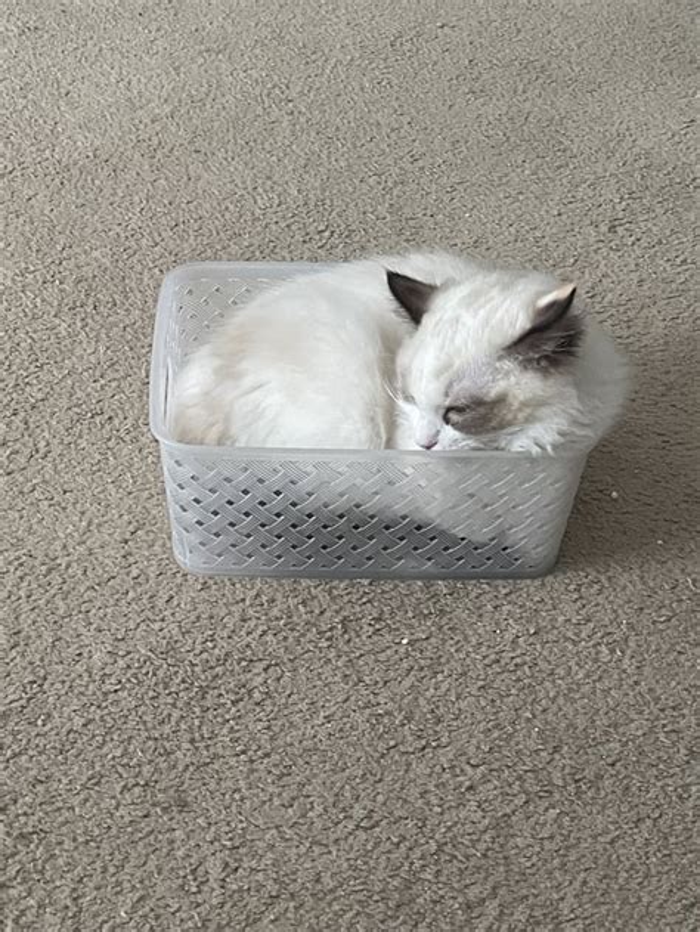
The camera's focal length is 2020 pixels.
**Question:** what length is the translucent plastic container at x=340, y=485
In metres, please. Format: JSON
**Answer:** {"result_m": 0.29}

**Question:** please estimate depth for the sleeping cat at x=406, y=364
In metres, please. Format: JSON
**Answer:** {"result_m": 1.33}

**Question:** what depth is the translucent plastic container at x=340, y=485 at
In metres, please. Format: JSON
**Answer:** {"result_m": 1.33}

